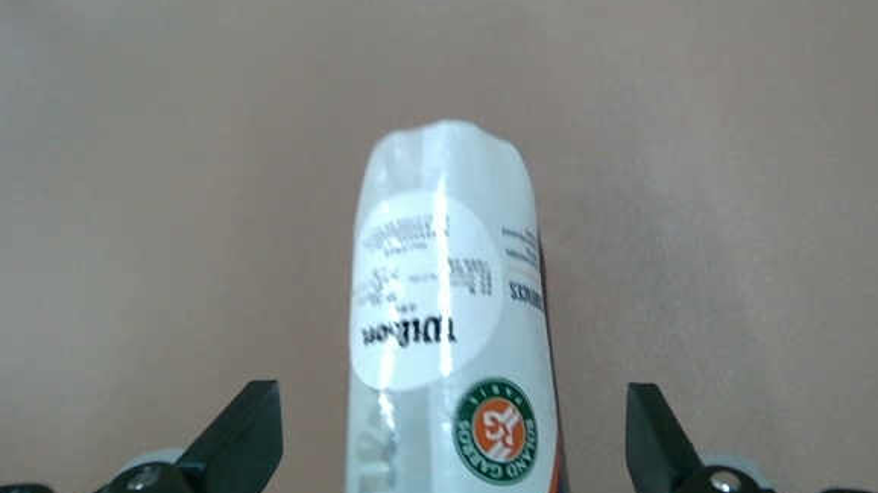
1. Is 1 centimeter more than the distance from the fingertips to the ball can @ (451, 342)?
No.
